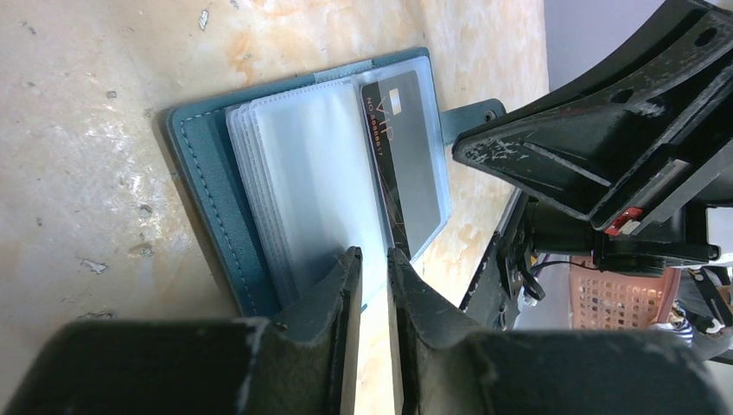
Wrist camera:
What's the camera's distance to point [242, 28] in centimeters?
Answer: The camera is 11.6 centimeters from point [242, 28].
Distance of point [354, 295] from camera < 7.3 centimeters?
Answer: No
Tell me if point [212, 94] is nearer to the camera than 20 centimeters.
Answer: Yes
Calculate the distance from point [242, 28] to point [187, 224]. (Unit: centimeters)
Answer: Estimated: 6.3 centimeters.
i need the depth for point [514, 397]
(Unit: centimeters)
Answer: 3.0 centimeters, roughly.
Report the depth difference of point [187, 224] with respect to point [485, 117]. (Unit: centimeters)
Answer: That's about -13.6 centimeters.
